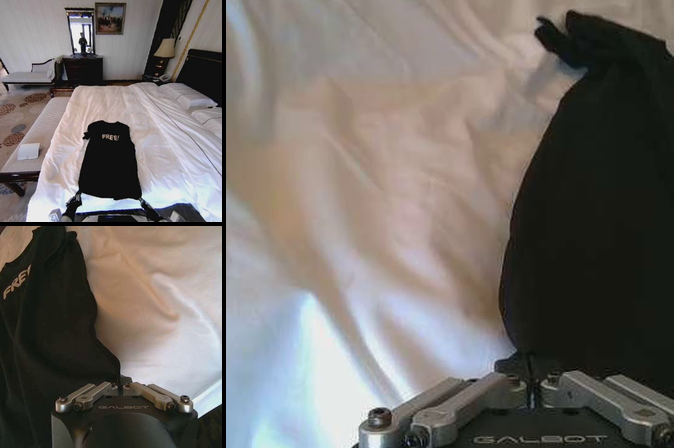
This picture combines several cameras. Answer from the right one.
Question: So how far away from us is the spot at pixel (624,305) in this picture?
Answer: around 29.2 cm

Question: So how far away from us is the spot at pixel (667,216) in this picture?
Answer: around 37.2 cm

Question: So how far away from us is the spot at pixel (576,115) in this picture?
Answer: around 42.2 cm

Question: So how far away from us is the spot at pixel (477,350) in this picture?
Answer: around 23.2 cm

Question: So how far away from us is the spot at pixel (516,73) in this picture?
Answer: around 43.8 cm

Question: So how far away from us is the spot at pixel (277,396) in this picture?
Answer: around 20.7 cm

